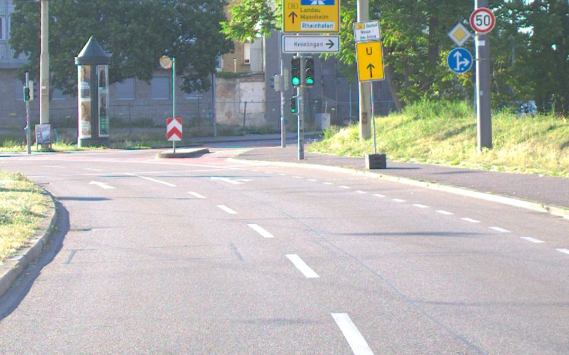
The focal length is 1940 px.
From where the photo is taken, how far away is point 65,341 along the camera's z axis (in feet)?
43.4

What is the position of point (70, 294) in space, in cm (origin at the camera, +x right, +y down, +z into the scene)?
(-185, 101, 1677)

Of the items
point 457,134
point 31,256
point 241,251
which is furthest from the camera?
point 457,134

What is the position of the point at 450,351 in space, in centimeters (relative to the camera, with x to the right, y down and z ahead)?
(105, 110, 1238)

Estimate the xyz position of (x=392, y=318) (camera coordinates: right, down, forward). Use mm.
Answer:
(801, 1042, 14458)

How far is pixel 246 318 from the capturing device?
14.6 metres

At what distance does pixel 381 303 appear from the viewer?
15584 millimetres

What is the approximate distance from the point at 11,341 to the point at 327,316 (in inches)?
101

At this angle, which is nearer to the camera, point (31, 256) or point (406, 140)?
point (31, 256)

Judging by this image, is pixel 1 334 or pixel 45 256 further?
pixel 45 256

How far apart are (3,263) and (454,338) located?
23.3 ft

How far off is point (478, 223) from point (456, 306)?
36.9ft

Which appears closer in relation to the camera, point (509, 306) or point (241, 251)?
point (509, 306)

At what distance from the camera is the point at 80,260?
20.8 m

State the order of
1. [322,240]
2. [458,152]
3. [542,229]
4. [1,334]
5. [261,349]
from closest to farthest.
1. [261,349]
2. [1,334]
3. [322,240]
4. [542,229]
5. [458,152]

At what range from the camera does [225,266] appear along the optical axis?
19.5 m

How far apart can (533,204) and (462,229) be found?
487 centimetres

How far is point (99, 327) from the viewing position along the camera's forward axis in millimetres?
14072

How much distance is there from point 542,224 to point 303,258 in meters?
6.71

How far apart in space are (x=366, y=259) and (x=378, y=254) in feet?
3.04

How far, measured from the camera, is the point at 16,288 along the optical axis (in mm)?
16313

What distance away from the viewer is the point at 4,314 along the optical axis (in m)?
15.0

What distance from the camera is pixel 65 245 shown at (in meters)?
24.0
